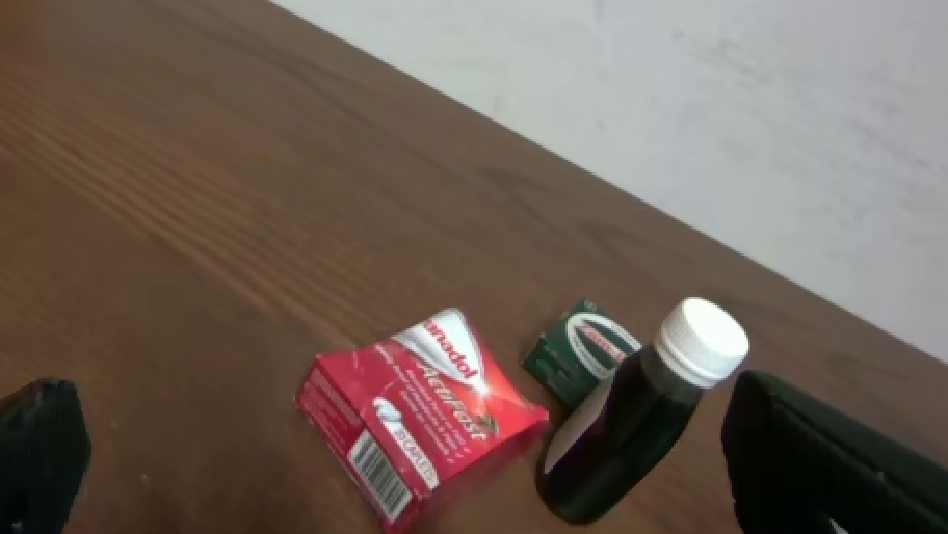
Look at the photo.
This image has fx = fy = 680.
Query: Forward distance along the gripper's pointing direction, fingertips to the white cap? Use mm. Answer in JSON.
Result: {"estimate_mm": 131}
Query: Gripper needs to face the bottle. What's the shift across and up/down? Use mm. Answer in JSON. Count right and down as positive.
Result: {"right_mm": 95, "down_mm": 142}
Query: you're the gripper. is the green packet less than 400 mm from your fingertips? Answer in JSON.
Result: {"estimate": true}
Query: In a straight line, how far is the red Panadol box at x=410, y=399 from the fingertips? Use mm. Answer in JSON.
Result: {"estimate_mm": 187}
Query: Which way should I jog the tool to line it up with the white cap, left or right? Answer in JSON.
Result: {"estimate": "right"}
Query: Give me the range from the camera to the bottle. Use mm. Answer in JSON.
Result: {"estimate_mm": 274}
